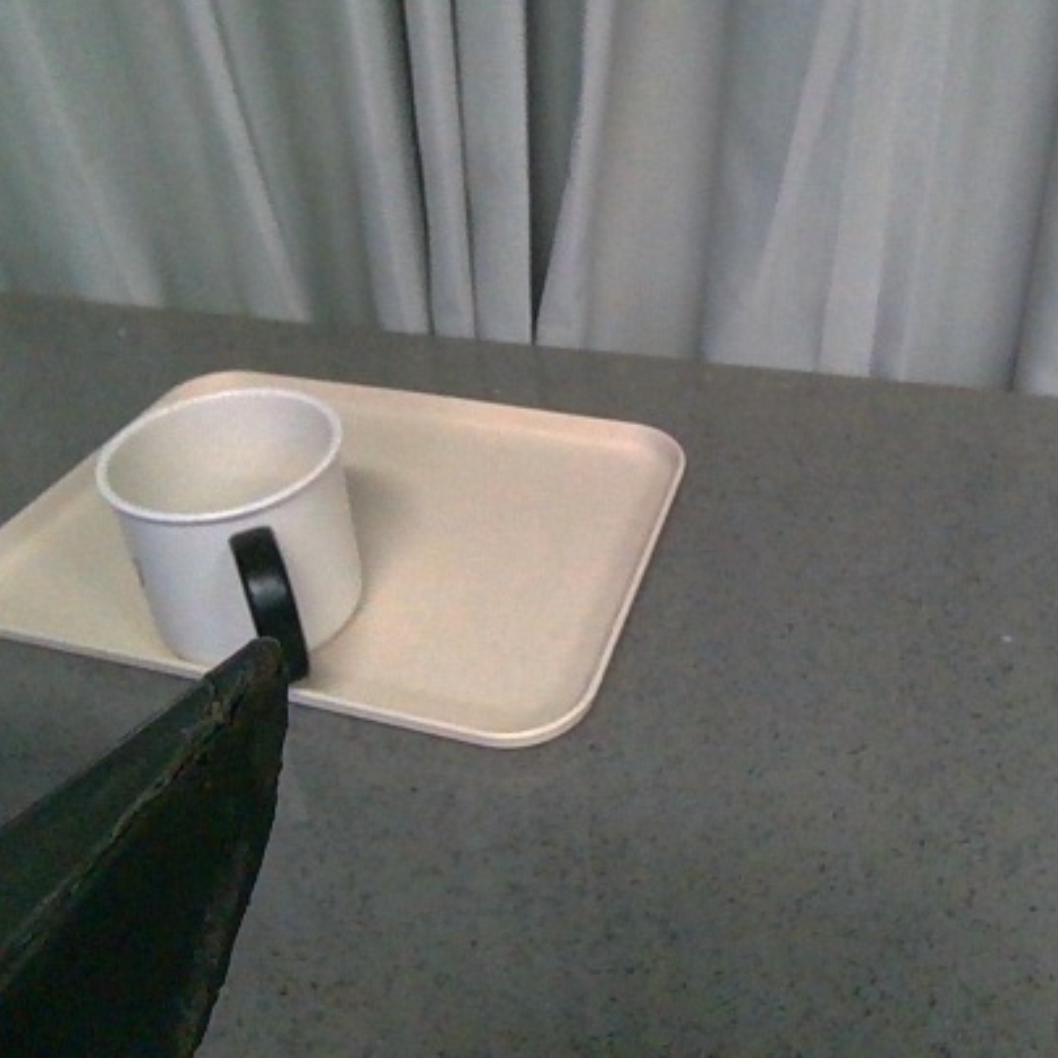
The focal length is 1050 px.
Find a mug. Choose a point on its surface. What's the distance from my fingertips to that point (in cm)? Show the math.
Where the fingertips would meet: pixel (716, 676), depth ~ 10.0 cm
Mug: pixel (223, 483), depth ~ 44.9 cm
Forward = object depth - fingertip depth = 44.9 - 10.0 = 34.9 cm
Right of the fingertips ~ -18.5 cm
Down from the fingertips ~ -0.5 cm
Distance = sqrt(forward**2 + right**2 + down**2) = sqrt(34.9**2 + (-18.5)**2 + (-0.5)**2) = 39.5 cm
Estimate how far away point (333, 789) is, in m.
0.375
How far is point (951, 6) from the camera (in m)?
0.504
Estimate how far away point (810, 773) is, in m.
0.381
